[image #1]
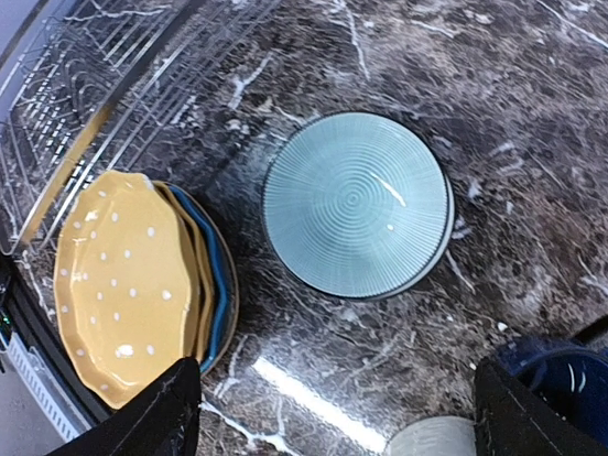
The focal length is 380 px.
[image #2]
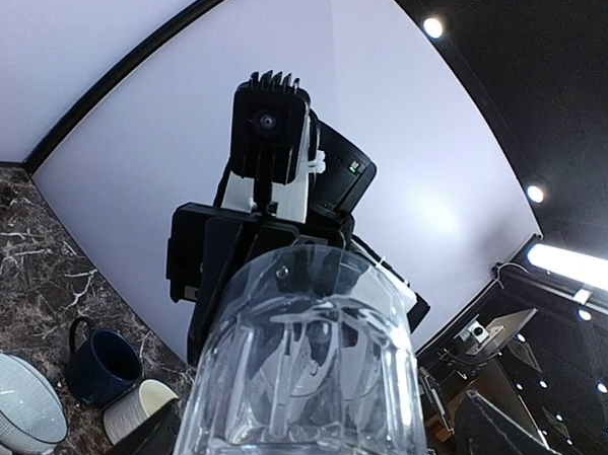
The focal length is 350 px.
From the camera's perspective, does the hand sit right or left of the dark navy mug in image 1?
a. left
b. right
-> a
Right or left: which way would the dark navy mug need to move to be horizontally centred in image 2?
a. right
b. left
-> a
